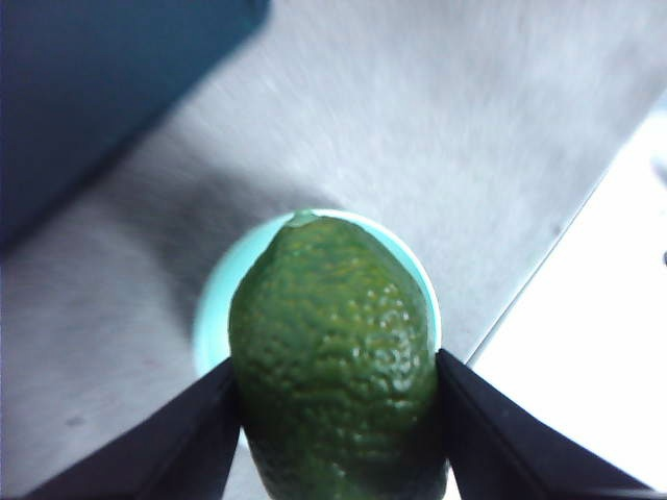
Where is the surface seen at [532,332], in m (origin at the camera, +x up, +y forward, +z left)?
(-0.056, 0.326, -0.131)

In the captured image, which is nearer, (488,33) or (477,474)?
(477,474)

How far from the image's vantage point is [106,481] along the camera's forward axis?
0.070m

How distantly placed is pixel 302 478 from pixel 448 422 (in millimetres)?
35

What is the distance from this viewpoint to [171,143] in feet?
0.906

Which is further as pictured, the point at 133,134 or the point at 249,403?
the point at 133,134

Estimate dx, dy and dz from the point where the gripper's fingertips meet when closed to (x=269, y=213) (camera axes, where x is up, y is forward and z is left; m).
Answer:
(0.053, 0.163, 0.045)

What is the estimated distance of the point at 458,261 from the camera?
0.318 meters

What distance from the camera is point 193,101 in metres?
0.283

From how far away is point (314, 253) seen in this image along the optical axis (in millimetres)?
107

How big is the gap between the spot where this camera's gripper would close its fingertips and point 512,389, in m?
0.232

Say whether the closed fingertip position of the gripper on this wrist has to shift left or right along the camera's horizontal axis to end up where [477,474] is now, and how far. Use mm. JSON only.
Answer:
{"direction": "right", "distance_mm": 25}

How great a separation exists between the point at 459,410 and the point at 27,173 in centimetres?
25.3

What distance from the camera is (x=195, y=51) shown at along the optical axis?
0.285 metres

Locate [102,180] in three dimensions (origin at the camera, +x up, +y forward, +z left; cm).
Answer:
(3.9, 26.3, 13.2)

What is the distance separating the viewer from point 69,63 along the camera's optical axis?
0.265 meters

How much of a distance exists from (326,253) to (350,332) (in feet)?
0.068

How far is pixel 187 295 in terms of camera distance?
0.267 metres

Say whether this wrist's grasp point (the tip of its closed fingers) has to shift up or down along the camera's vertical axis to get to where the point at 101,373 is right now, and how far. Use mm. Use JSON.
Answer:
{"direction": "down", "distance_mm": 35}

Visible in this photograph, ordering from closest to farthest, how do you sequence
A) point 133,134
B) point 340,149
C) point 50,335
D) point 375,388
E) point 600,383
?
point 375,388
point 50,335
point 133,134
point 340,149
point 600,383

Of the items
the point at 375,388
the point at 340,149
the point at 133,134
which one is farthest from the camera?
the point at 340,149

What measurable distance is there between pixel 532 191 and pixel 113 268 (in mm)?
281

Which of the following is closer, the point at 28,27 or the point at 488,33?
the point at 28,27

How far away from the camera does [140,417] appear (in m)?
0.251

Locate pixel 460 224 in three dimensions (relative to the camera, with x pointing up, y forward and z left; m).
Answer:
(0.018, 0.323, -0.081)

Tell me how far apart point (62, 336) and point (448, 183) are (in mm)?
249

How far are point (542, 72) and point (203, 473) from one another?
0.371 m
